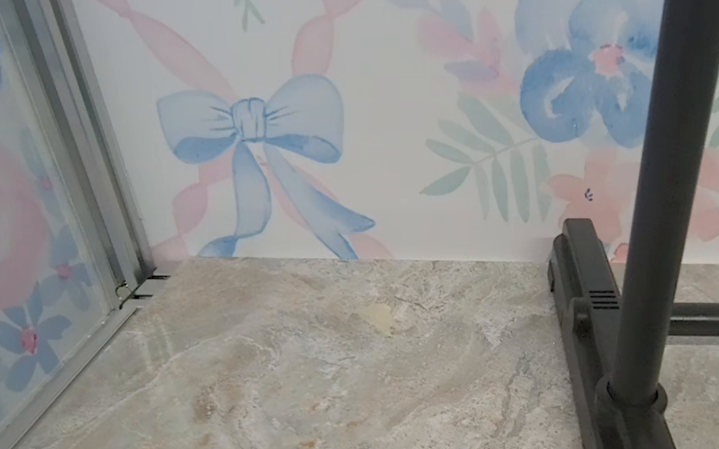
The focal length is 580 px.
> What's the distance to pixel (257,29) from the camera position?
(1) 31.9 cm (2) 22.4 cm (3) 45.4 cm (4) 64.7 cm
(3) 45.4 cm
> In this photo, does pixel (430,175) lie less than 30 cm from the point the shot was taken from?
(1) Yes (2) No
(2) No
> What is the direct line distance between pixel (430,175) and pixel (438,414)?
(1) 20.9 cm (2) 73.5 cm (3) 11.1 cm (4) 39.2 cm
(1) 20.9 cm
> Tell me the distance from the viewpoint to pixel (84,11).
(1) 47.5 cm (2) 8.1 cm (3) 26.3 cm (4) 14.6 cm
(1) 47.5 cm
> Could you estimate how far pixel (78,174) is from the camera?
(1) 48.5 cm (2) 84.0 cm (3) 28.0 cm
(1) 48.5 cm
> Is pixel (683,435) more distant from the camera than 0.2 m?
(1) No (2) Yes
(2) Yes
